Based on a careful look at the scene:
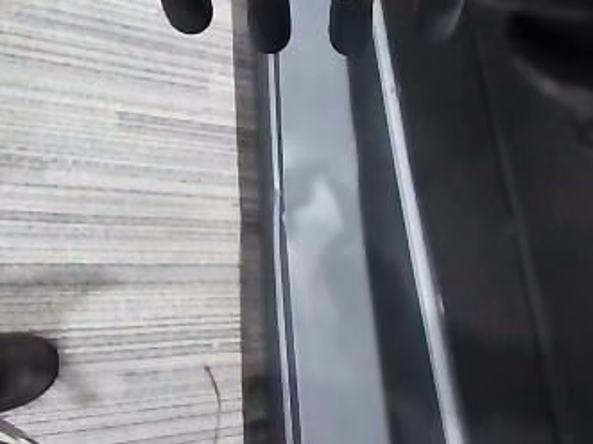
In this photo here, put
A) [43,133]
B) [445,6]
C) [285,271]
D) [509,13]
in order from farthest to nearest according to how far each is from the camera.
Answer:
[43,133], [285,271], [445,6], [509,13]

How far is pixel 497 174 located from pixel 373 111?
19.0 centimetres

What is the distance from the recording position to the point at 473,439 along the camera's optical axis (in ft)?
1.924

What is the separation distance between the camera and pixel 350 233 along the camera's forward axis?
0.579 meters

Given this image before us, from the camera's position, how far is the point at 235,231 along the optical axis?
0.666 metres

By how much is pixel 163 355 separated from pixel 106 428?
3.25 inches

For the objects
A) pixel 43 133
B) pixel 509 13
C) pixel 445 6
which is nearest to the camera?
pixel 509 13

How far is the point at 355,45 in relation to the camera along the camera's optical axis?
0.555ft

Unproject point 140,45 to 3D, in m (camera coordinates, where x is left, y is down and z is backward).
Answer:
(0.193, -0.220, -0.672)

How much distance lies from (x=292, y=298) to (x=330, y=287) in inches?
1.67

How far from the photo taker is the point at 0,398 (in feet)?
1.727

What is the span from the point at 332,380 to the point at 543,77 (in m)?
0.493

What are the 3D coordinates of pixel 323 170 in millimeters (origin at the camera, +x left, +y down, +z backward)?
(-30, -56, -581)

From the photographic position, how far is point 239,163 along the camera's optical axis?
690mm

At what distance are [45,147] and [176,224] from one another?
0.524ft

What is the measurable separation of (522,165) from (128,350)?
50.9cm

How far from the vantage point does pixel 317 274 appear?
55.2cm

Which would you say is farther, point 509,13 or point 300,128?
point 300,128

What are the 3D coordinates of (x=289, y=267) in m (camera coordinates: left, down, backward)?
(0.006, 0.044, -0.543)

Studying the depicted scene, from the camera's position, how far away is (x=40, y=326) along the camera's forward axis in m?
0.557

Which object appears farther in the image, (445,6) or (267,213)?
(267,213)

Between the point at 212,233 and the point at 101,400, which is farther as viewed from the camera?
the point at 212,233

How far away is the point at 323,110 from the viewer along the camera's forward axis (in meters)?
0.598
